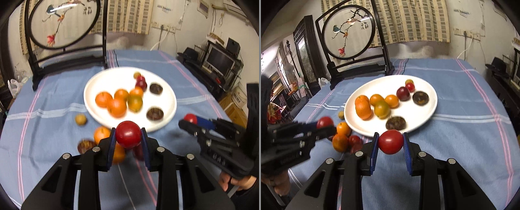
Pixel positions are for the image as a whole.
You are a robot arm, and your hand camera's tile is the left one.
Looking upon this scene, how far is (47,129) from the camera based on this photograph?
0.617 feet

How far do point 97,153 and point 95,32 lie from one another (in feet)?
3.575

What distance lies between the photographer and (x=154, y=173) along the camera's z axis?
156mm

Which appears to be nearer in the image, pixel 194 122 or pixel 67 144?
pixel 194 122

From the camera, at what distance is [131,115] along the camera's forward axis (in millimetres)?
241

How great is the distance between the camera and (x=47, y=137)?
0.174 meters

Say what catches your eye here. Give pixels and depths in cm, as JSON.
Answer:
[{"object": "small tan fruit", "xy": [80, 119], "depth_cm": 20.5}, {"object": "dark brown fruit", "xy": [86, 146], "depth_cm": 16.5}, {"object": "white plate", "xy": [100, 84], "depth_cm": 29.9}, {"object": "red tomato", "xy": [128, 134], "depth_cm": 10.2}]

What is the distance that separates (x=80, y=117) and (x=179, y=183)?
24.9cm

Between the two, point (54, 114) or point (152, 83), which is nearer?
point (54, 114)

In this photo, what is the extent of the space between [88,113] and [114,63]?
308 mm

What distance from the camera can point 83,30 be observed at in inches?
23.81

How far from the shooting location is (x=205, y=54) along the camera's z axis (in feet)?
3.247

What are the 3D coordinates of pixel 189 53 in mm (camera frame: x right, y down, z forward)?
(729, -633, 884)

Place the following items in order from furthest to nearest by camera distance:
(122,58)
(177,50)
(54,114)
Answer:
(177,50) → (122,58) → (54,114)

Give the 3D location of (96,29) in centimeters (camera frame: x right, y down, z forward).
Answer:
(-30.6, -75.9, 73.1)

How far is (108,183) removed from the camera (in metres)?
0.139

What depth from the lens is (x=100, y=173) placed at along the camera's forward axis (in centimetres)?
15.0

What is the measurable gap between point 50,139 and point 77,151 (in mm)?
80
